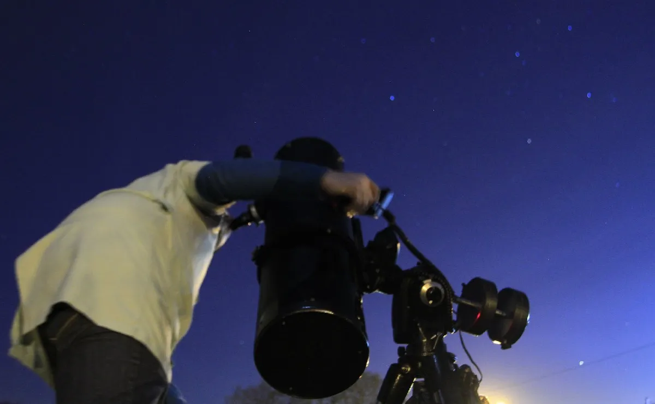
the black telescope tube_width (m) = 0.22
the black telescope tube depth (m) = 1.25
